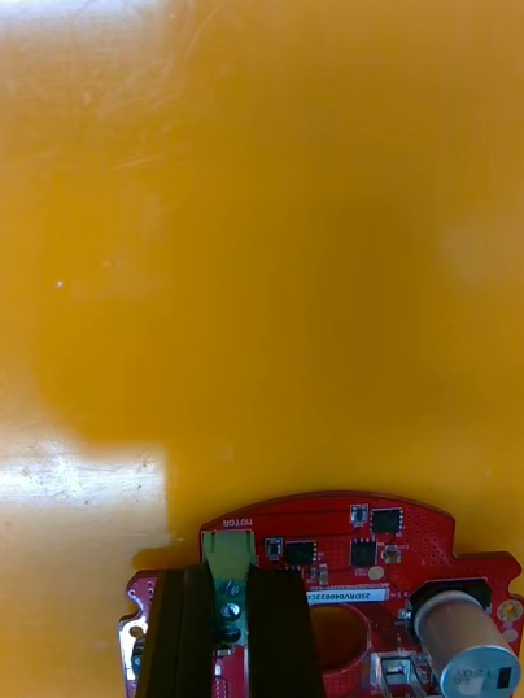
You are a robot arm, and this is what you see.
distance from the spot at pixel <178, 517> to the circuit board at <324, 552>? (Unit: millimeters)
roughly 32 millimeters
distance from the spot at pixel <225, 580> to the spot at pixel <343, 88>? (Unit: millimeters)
roughly 91 millimeters
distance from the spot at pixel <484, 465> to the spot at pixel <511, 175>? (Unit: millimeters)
roughly 59 millimeters
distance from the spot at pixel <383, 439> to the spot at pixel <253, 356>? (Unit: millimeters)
roughly 33 millimeters
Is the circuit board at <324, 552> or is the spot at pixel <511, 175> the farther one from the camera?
the circuit board at <324, 552>
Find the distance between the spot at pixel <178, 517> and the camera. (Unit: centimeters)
roughly 10.6 centimeters
